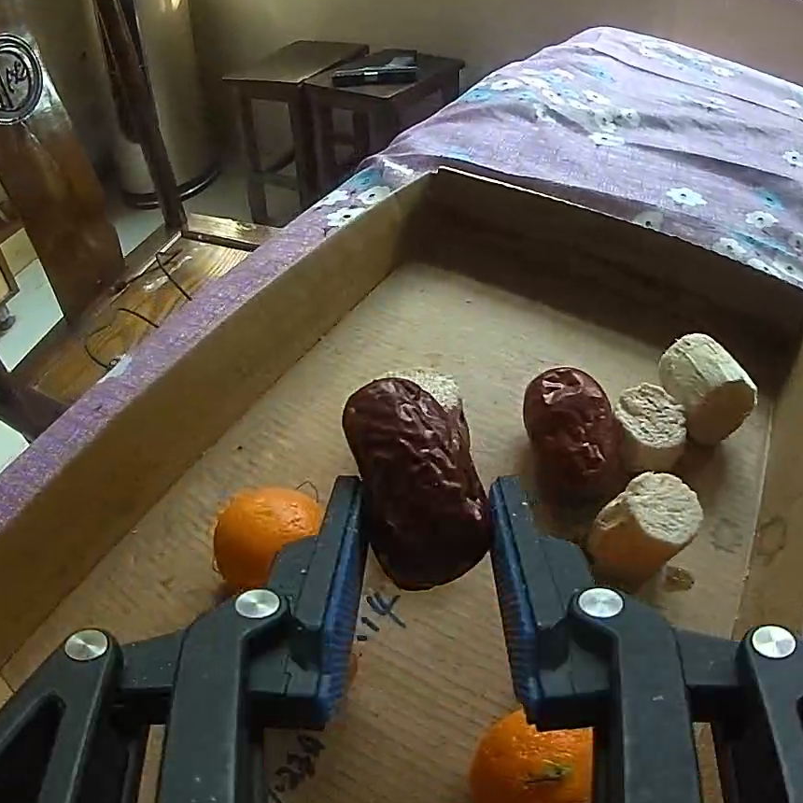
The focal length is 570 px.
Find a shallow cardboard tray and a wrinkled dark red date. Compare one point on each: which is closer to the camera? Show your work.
Shallow cardboard tray: at (489, 284), depth ≈ 27.4 cm
Wrinkled dark red date: at (428, 524), depth ≈ 10.5 cm
Depths: 10.5 < 27.4
Closer to the camera: wrinkled dark red date
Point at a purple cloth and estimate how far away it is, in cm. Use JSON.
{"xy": [671, 141], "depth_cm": 41.3}
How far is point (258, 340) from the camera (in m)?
0.212
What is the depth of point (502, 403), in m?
0.220
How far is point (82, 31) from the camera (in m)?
1.304
